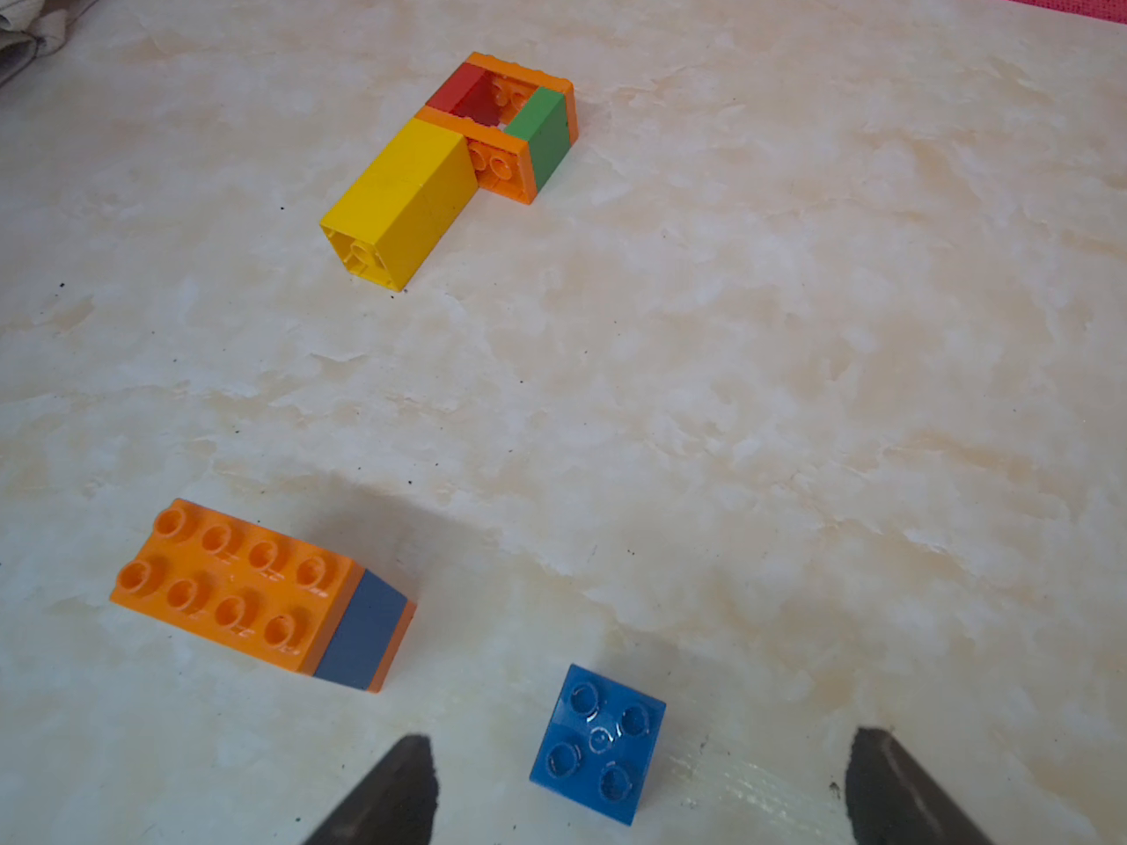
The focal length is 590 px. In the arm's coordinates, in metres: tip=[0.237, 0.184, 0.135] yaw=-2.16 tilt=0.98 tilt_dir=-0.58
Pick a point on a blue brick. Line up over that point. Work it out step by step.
Blue brick: at (599, 743)
Where the gripper would land: (641, 781)
Offset right in the image: about -0.013 m
Offset up in the image: about 0.008 m
Image right, in the arm's axes = (cos(yaw), sin(yaw)) = (cos(-2.16), sin(-2.16)) = (-0.556, -0.831)
Image up, in the arm's axes = (-sin(yaw), cos(yaw)) = (0.831, -0.556)
Move = offset right * image right + offset up * image up = -0.013 * (-0.556, -0.831) + 0.008 * (0.831, -0.556) = (0.014, 0.006) m
New position = tip + move = (0.237, 0.184) + (0.014, 0.006) = (0.251, 0.190) m
Length of the move = sqrt(0.014^2 + 0.006^2) = 0.015 m
Lined up to begin with (within 0.02 m)? 0.015 < 0.02, so yes
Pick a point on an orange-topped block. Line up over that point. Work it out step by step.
Orange-topped block: at (256, 589)
Where the gripper would land: (641, 781)
Offset right in the image: about -0.115 m
Offset up in the image: about 0.045 m
Image right, in the arm's axes = (cos(yaw), sin(yaw)) = (cos(-2.16), sin(-2.16)) = (-0.556, -0.831)
Image up, in the arm's axes = (-sin(yaw), cos(yaw)) = (0.831, -0.556)
Move = offset right * image right + offset up * image up = -0.115 * (-0.556, -0.831) + 0.045 * (0.831, -0.556) = (0.101, 0.071) m
New position = tip + move = (0.237, 0.184) + (0.101, 0.071) = (0.338, 0.255) m
Length of the move = sqrt(0.101^2 + 0.071^2) = 0.123 m
Lined up to begin with (within 0.02 m)? 0.123 >= 0.02, so no
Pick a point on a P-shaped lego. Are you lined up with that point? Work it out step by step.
P-shaped lego: at (454, 163)
Where the gripper would land: (641, 781)
Offset right in the image: about -0.098 m
Offset up in the image: about 0.258 m
Image right, in the arm's axes = (cos(yaw), sin(yaw)) = (cos(-2.16), sin(-2.16)) = (-0.556, -0.831)
Image up, in the arm's axes = (-sin(yaw), cos(yaw)) = (0.831, -0.556)
Move = offset right * image right + offset up * image up = -0.098 * (-0.556, -0.831) + 0.258 * (0.831, -0.556) = (0.269, -0.062) m
New position = tip + move = (0.237, 0.184) + (0.269, -0.062) = (0.506, 0.122) m
Length of the move = sqrt(0.269^2 + (-0.062)^2) = 0.276 m
Lined up (within 0.02 m)? 0.276 >= 0.02, so no
